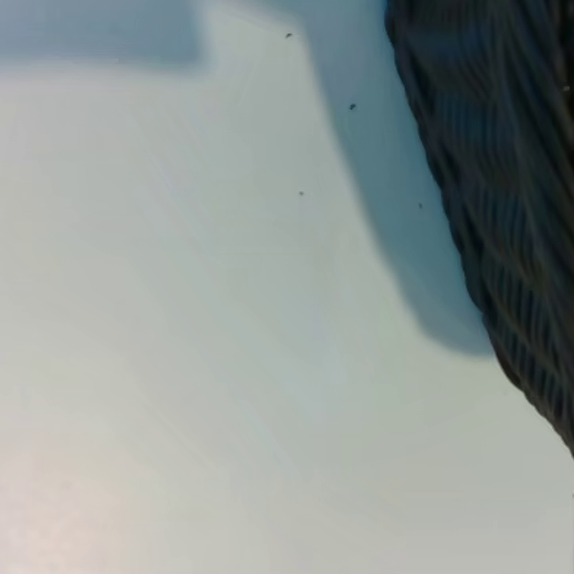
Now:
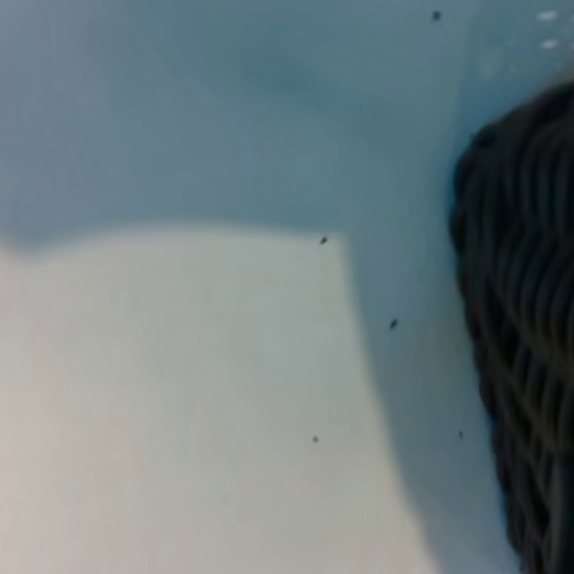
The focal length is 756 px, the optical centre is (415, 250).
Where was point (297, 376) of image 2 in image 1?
[280, 141]
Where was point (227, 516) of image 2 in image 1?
[239, 248]
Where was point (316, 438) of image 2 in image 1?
[300, 193]
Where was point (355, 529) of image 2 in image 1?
[342, 278]
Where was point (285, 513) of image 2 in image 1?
[284, 254]
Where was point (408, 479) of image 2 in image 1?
[381, 243]
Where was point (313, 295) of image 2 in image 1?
[285, 77]
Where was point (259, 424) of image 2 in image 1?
[255, 176]
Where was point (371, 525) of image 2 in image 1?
[355, 277]
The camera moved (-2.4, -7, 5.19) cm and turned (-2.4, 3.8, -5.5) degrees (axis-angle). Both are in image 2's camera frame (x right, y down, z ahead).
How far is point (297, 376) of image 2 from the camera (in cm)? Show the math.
Match in image 1: (280, 141)
Lens distortion: small
With the camera's turn undone = (280, 141) rotated by (2.4, -3.8, 5.5) degrees = (239, 92)
Shift in y = 92 − 376 = -284 px
Pixels from centre = 92 − 250 = -158 px
Depth = (focal length × move down − pixels from centre × move ahead) / shift = (756 × (-7) − (-158) × 5.19) / (-284) = (-5292 − (-820.02)) / (-284) = -4471.98 / (-284) = 15.7 cm
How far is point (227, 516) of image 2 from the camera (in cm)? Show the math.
Match in image 1: (239, 248)
Lens distortion: small
With the camera's turn undone = (239, 248) rotated by (2.4, -3.8, 5.5) degrees = (188, 196)
Shift in y = 196 − 516 = -320 px
Pixels from centre = 196 − 250 = -54 px
Depth = (focal length × move down − pixels from centre × move ahead) / shift = (756 × (-7) − (-54) × 5.19) / (-320) = (-5292 − (-280.26)) / (-320) = -5011.74 / (-320) = 15.7 cm
